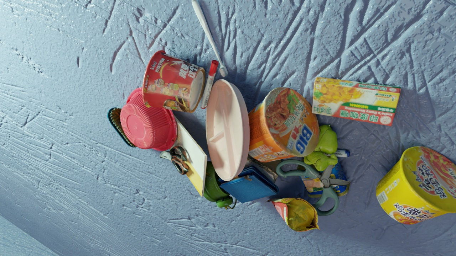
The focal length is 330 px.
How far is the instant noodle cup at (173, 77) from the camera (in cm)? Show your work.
Opposite edges: (143, 81), (205, 81)
Physical span ~ 14.3 cm
Span in pixels = 205 - 143 = 62 px
Depth = focal length * physical span / span in pixels = 330 * 14.3 / 62 = 76.1 cm
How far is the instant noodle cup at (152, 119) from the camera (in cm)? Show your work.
Opposite edges: (124, 105), (173, 144)
Physical span ~ 17.5 cm
Span in pixels = sqrt((173 - 124)**2 + (144 - 105)**2) = 63 px
Depth = focal length * physical span / span in pixels = 330 * 17.5 / 63 = 91.7 cm
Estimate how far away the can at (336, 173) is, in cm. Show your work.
Opposite edges: (301, 179), (347, 179)
Physical span ~ 10.9 cm
Span in pixels = 347 - 301 = 46 px
Depth = focal length * physical span / span in pixels = 330 * 10.9 / 46 = 78.2 cm
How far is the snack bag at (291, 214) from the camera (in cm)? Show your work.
Opposite edges: (268, 200), (318, 228)
Physical span ~ 15.1 cm
Span in pixels = sqrt((318 - 268)**2 + (228 - 200)**2) = 57 px
Depth = focal length * physical span / span in pixels = 330 * 15.1 / 57 = 87.4 cm
